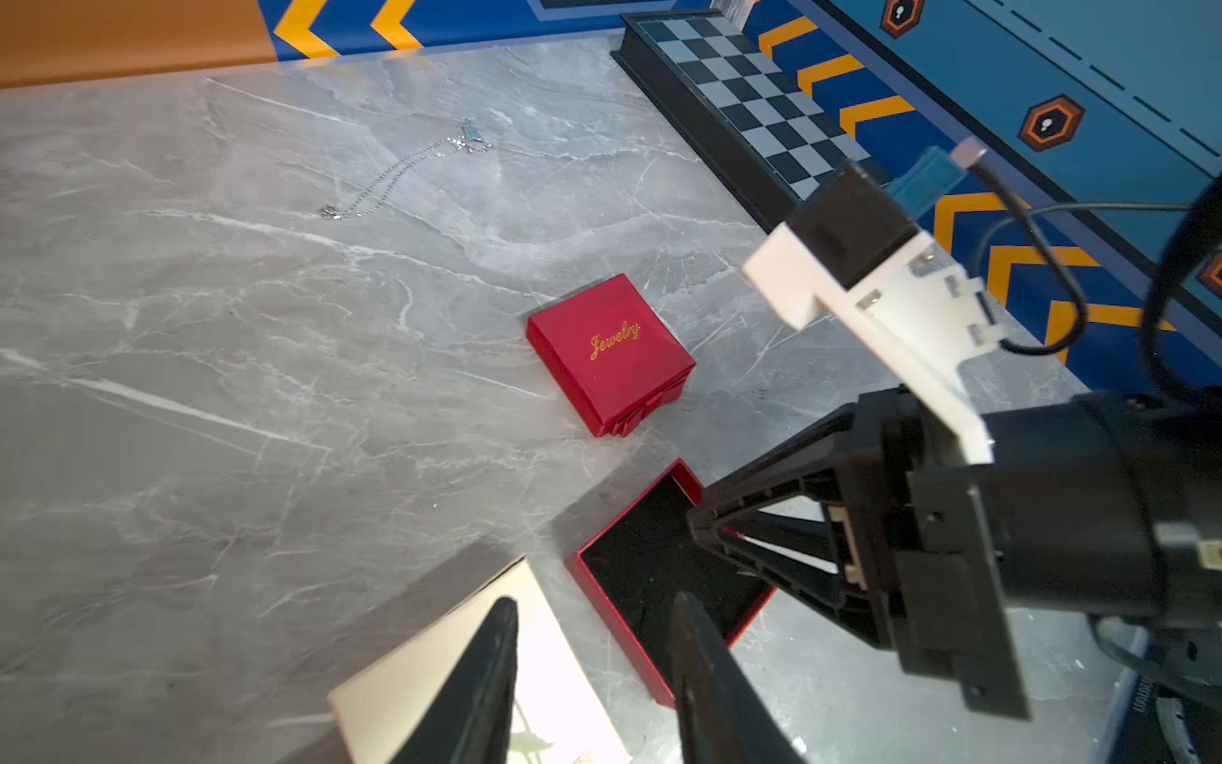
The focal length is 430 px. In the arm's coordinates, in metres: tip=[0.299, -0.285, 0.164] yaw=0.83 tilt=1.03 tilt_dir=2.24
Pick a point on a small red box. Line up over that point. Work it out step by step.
Small red box: at (617, 361)
Spot straight below the gripper: (535, 634)
Offset right in the picture: about 0.046 m
Offset up in the picture: about 0.147 m
Picture right, in the arm's axes = (cos(yaw), sin(yaw)) = (cos(0.83), sin(0.83)) = (0.675, 0.738)
Picture up, in the arm's axes = (-sin(yaw), cos(yaw)) = (-0.738, 0.675)
Move = offset right * picture right + offset up * picture up = 0.046 * (0.675, 0.738) + 0.147 * (-0.738, 0.675) = (-0.077, 0.133) m
Goal = tip + move = (0.299, -0.285) + (-0.077, 0.133) = (0.222, -0.152) m
Length of the move = sqrt((-0.077)^2 + 0.133^2) = 0.154 m
Lined up before moving (within 0.02 m)? 0.154 >= 0.02, so no
